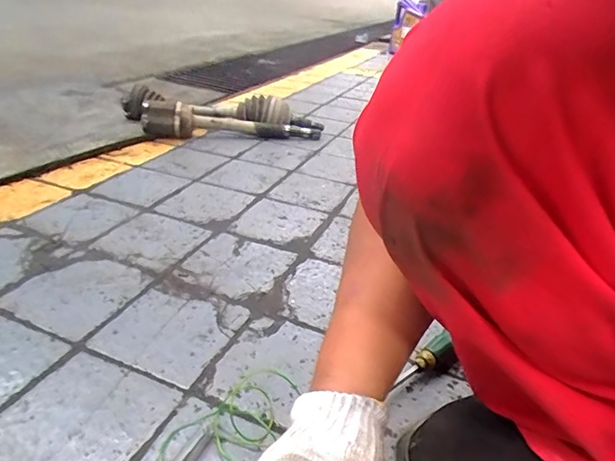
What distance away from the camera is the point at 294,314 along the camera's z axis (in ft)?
1.957

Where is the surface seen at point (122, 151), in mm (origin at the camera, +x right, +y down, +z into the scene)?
(-428, -184, 1038)

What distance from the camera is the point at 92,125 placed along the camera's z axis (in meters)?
1.191

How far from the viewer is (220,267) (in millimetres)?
671

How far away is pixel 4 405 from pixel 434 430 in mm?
426

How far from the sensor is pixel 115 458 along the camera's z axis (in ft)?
1.336

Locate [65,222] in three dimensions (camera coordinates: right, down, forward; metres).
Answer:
(-0.416, -0.014, 0.767)

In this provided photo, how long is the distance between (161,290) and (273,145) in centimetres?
60.2

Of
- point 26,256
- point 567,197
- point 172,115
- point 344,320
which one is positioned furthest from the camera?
point 172,115

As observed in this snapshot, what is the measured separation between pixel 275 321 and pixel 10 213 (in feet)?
1.794

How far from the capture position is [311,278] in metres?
0.662

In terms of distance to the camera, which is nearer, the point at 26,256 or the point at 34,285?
the point at 34,285

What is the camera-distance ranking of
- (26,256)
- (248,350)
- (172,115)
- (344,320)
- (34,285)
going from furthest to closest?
(172,115)
(26,256)
(34,285)
(248,350)
(344,320)

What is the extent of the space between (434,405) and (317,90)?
4.589 feet

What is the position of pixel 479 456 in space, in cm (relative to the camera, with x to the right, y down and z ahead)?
(14.8, 19.5, 38.6)

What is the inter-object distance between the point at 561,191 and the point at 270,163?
2.989 feet

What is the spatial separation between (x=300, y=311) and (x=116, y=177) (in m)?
0.541

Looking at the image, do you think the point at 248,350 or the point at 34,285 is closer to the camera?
the point at 248,350

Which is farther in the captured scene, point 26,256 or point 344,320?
point 26,256

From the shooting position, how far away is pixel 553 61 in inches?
5.51

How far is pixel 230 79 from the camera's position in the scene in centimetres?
199.0

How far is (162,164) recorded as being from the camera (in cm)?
99.3

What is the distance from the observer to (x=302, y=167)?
1.026 metres
